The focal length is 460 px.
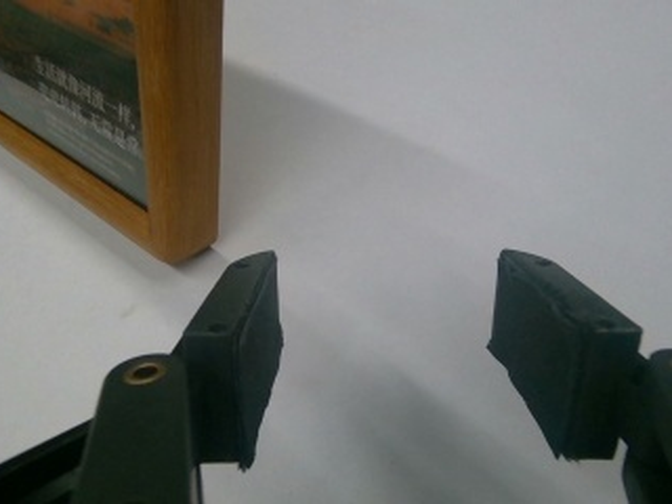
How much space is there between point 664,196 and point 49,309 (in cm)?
22.7

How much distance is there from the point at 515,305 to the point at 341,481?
7.0 cm

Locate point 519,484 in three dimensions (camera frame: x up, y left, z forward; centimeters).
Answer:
(-6.1, -4.8, 11.8)

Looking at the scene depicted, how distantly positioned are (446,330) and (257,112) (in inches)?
5.31

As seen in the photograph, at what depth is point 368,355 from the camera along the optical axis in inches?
5.56

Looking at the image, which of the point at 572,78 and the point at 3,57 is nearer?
the point at 3,57

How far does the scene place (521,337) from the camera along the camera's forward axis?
0.085 meters

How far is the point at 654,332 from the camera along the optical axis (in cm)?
13.9

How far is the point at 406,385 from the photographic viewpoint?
0.135m

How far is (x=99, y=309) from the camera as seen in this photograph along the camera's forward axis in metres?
0.158

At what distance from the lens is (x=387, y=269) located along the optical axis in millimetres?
159

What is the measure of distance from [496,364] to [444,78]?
0.472 feet

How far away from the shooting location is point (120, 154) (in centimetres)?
15.0

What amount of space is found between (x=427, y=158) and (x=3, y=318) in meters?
0.167

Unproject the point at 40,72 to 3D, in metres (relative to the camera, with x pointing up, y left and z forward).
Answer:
(0.064, 0.105, 0.163)

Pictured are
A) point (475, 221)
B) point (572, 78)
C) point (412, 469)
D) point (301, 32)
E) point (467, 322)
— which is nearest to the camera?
point (412, 469)

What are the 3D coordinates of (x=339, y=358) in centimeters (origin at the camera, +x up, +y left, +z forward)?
(-3.3, -0.1, 14.2)

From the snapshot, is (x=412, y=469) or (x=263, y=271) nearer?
(x=263, y=271)

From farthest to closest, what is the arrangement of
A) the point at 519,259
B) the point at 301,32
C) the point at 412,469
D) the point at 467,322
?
the point at 301,32 → the point at 467,322 → the point at 412,469 → the point at 519,259

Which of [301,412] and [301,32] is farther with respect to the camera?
[301,32]

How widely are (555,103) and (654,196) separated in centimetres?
6.1

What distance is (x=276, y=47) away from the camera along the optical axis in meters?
0.246

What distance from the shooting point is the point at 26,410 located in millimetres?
139
